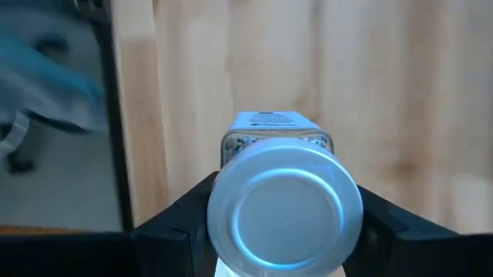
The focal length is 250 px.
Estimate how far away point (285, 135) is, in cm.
8.8
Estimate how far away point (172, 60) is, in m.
0.282
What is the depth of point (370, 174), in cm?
26.8
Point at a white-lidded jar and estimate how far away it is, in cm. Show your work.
Position in the image: (285, 210)
Endpoints: (211, 194), (359, 194)
Apparent size = 359 - 211 = 148 px
Real size ≈ 4.2 cm
Distance from the camera = focal length · real size / apparent size = 250 · 4.2 / 148 = 7.1 cm
